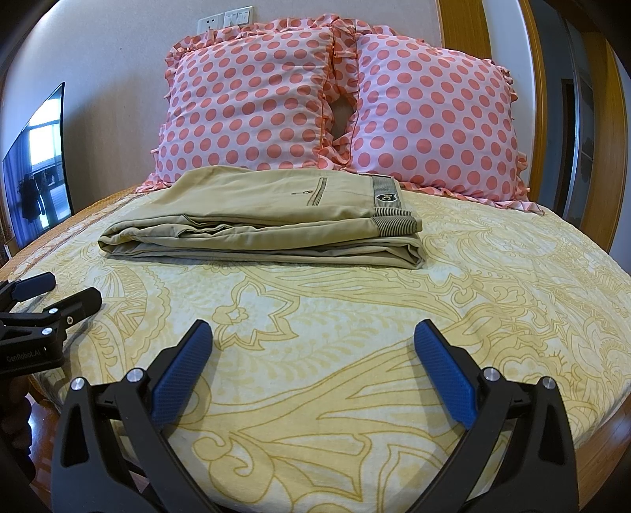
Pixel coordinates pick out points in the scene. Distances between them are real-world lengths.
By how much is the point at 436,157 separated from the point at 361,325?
0.38m

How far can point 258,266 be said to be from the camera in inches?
6.65

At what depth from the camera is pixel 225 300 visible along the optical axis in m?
0.14

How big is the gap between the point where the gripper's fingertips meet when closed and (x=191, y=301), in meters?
0.08

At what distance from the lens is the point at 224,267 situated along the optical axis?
0.553 feet

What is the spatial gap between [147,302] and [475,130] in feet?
1.75

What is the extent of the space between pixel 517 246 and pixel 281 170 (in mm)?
327

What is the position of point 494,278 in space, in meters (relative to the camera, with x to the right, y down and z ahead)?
(0.137, 0.016, 0.147)

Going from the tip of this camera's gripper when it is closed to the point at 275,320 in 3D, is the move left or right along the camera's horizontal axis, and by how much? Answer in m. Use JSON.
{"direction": "left", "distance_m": 0.022}

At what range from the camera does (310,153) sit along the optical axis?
17.11 inches

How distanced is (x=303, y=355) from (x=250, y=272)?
7.9 cm

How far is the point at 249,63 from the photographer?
38.9 centimetres

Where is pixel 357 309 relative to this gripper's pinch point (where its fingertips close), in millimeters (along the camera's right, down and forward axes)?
(22, -8, 1)

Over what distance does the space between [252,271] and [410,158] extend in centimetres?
36.2

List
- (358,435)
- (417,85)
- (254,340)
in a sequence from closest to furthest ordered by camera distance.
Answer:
1. (358,435)
2. (254,340)
3. (417,85)

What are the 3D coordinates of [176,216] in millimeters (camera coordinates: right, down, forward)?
(-114, -34, 173)

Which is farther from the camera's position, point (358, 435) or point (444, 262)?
point (444, 262)

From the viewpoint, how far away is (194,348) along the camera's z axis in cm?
8.6

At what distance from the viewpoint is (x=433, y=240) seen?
20.6cm

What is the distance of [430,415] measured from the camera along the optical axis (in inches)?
2.83

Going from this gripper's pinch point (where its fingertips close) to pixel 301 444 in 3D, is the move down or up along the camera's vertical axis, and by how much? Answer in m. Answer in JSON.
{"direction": "down", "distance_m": 0.029}

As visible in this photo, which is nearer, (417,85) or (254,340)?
(254,340)

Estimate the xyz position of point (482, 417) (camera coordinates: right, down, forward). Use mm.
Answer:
(46, 44, 43)

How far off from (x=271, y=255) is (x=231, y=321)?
6.3cm

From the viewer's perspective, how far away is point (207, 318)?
4.80 inches

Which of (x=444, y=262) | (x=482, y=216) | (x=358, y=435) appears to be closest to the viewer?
(x=358, y=435)

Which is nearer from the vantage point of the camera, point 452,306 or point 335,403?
point 335,403
